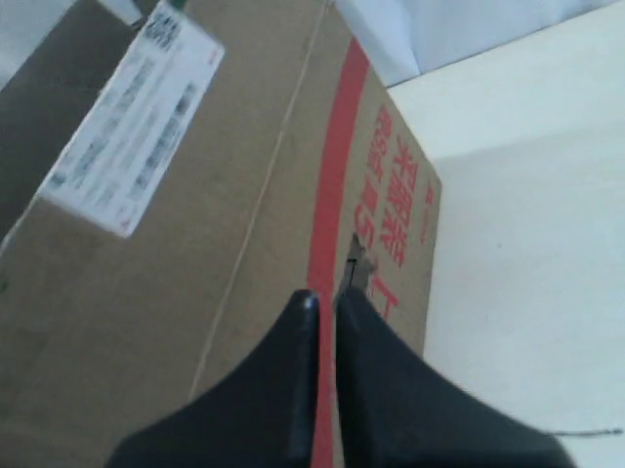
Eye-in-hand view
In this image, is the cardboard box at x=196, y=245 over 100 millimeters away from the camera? Yep
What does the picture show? A brown cardboard box with red printing and a white label stands on a pale surface, with dark gripper parts at the bottom edge.
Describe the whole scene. A brown cardboard box, tilted in the view, fills much of the left and centre, with a red stripe, red characters and a white label on it. Dark gripper parts reach up from the bottom edge. The right side is a mostly empty, pale surface.
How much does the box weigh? The photo can't tell me its weight.
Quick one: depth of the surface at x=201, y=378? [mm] 181 millimeters
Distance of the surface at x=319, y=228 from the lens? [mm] 229 millimeters
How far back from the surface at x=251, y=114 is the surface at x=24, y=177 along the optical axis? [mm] 66 millimeters
